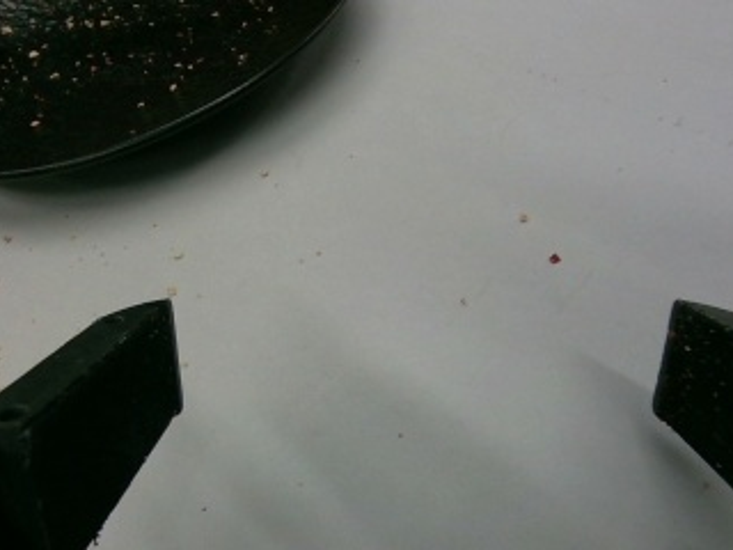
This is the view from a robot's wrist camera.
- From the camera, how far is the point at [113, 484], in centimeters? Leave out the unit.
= 6.8
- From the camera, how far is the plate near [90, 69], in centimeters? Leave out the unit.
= 21.3
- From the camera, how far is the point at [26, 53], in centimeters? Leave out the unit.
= 23.0
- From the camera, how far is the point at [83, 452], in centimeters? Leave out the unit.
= 6.3
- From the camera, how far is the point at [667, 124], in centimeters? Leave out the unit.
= 14.8
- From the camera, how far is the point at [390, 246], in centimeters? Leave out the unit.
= 14.1
